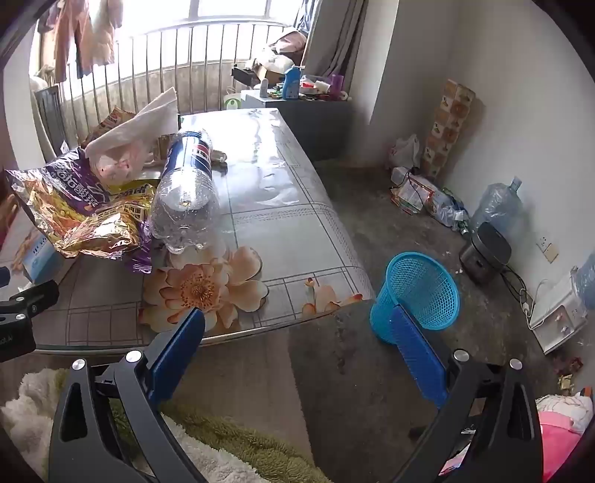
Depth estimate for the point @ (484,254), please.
Around 77 cm

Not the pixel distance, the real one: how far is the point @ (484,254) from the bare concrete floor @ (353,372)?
Around 78 cm

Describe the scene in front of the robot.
A table with a shiny, flower-patterned cover stands in a lived-in room, holding a clear plastic bottle and crumpled snack packaging. A plastic basket sits on the bare floor to its right, with a large water jug and other items along the wall. Behind the table, a bright window with railings lets in light, and clothes hang near it.

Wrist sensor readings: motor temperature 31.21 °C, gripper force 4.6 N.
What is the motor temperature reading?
The motor temperature is 31.21 °C.

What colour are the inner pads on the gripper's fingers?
Blue.

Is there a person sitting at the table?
No, nobody is there.

